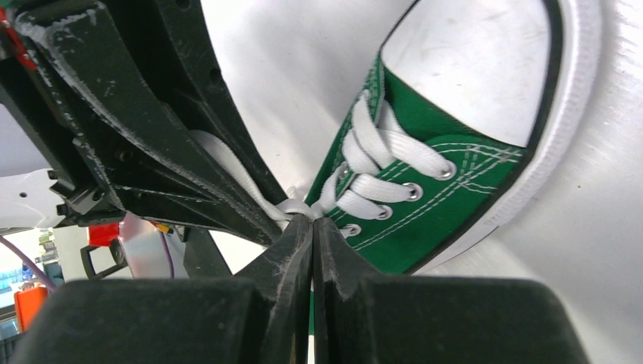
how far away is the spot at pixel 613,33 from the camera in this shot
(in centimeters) about 11.6 centimeters
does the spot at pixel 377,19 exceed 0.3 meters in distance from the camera no
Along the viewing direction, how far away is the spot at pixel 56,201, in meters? about 0.401 meters
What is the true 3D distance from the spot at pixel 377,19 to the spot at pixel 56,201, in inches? about 17.1 inches
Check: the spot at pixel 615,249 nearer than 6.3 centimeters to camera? no
